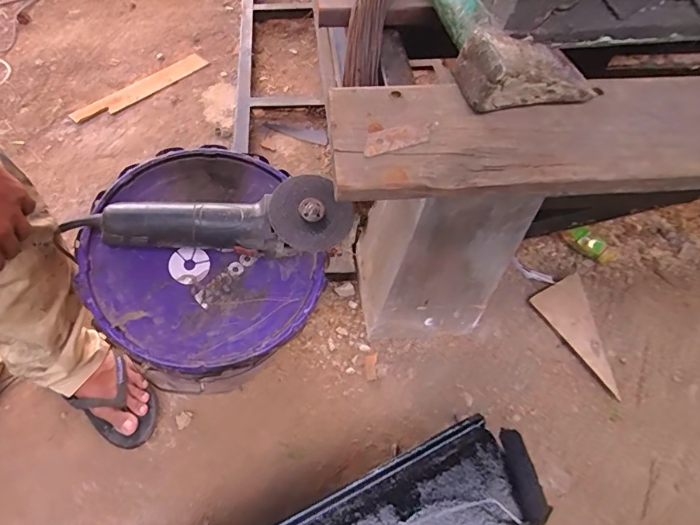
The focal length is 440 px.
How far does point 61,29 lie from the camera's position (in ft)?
4.519

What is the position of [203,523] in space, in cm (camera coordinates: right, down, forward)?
(-23.6, 41.0, 71.9)

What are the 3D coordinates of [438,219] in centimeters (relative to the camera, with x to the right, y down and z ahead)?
(12.0, -6.4, 63.1)

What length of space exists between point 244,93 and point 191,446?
960 mm

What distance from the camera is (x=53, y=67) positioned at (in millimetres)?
1254

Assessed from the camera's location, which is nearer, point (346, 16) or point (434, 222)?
point (346, 16)

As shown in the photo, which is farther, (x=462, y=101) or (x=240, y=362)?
(x=240, y=362)

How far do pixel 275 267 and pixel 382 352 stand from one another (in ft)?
1.382

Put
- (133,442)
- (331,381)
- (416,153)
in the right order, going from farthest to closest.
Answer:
1. (331,381)
2. (133,442)
3. (416,153)

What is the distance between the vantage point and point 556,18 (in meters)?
0.360

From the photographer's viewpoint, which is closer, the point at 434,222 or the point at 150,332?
the point at 150,332

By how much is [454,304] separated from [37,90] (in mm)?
1331

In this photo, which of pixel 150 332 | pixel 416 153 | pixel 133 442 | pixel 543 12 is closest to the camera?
pixel 416 153

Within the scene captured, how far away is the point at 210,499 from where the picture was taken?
2.415ft

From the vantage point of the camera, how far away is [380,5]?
15.00 inches

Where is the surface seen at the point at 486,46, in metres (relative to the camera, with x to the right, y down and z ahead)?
(0.094, -0.151, 0.305)

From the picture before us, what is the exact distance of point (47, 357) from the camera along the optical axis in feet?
2.232

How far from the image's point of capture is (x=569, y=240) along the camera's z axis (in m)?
1.110

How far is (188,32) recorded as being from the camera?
1432 millimetres

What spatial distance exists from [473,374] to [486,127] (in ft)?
2.240

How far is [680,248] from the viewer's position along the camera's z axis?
1192mm

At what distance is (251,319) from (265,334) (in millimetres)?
25

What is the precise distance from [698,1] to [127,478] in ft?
3.097
